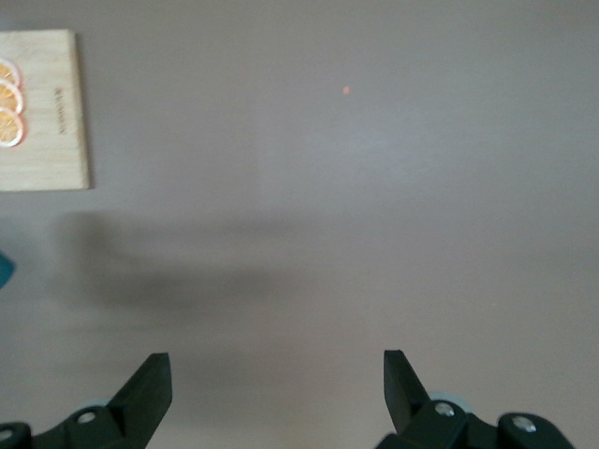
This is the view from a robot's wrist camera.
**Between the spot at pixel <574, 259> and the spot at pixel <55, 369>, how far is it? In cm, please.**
Straight line: 88 cm.

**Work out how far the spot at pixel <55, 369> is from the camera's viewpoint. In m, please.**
Roughly 0.62 m from the viewpoint.

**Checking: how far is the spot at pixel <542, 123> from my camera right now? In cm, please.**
About 54 cm from the camera.

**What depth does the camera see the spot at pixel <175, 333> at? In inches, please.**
Roughly 24 in.

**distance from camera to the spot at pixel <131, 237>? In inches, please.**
It's 23 in away.

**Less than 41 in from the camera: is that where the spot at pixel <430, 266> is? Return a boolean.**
True

